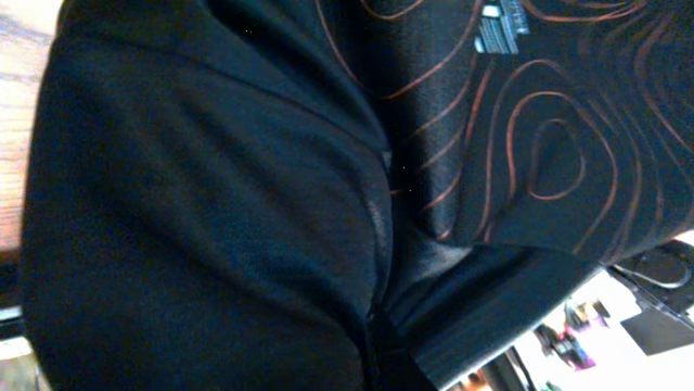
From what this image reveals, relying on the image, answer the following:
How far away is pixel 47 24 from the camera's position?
0.111m

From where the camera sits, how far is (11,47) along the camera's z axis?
0.112 m

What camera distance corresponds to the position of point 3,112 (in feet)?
0.419

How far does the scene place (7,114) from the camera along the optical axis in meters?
0.129

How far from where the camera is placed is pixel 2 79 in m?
0.119

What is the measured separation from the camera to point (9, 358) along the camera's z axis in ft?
0.627

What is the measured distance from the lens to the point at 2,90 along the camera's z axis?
12.2cm
